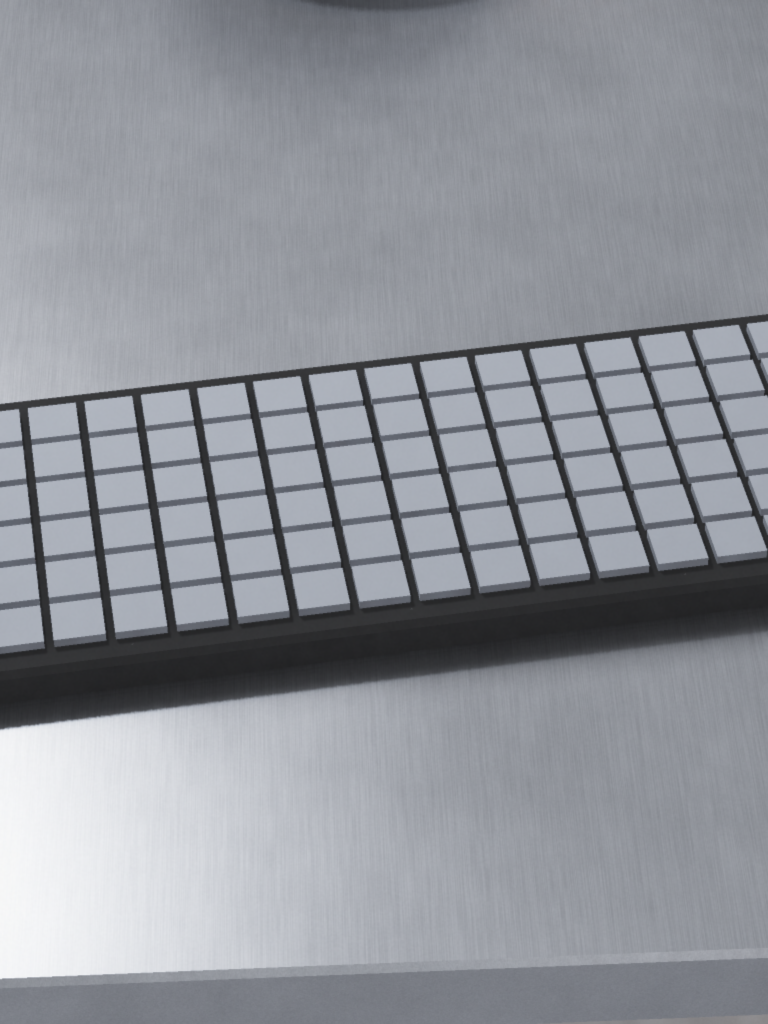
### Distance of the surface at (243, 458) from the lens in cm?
The surface at (243, 458) appears at a camera distance of 95.9 centimeters.

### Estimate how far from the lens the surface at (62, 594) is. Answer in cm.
The surface at (62, 594) is at a depth of 91.4 centimeters.

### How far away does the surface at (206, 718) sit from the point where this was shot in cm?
In camera coordinates, the surface at (206, 718) has a depth of 89.7 centimeters.

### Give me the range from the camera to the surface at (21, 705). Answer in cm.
The depth of the surface at (21, 705) is 90.2 centimeters.

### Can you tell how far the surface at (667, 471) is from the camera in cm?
Looking through the camera, the surface at (667, 471) is about 95.1 centimeters away.

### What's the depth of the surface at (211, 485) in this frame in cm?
The z-distance from the camera to the surface at (211, 485) is 95.4 centimeters.

